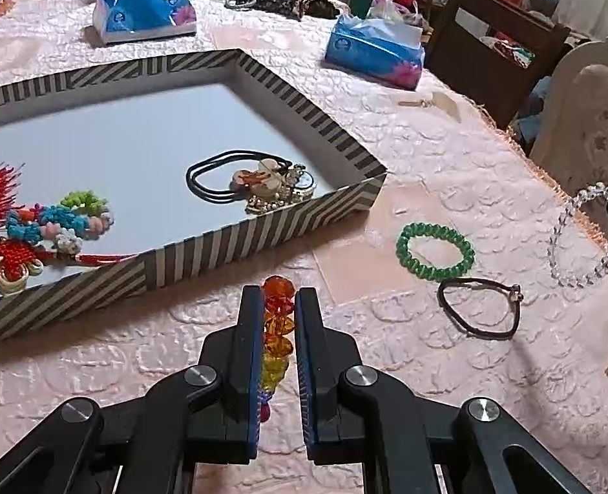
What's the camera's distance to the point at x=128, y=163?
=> 10.8 in
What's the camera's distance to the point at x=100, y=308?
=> 7.7 in
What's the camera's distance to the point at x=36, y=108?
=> 11.1 in
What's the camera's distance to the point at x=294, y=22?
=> 23.9 in
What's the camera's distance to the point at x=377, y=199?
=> 12.6 in
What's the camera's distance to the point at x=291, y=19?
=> 24.6 in
